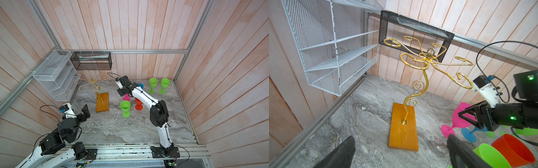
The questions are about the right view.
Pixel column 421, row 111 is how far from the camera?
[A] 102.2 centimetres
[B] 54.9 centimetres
B
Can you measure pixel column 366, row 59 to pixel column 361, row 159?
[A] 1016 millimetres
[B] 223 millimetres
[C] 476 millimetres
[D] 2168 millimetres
C
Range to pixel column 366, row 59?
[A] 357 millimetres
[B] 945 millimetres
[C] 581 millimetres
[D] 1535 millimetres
C
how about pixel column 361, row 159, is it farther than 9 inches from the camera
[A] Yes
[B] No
A
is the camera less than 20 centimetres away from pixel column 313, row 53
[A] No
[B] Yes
A
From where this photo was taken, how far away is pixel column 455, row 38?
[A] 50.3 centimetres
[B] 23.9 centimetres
A
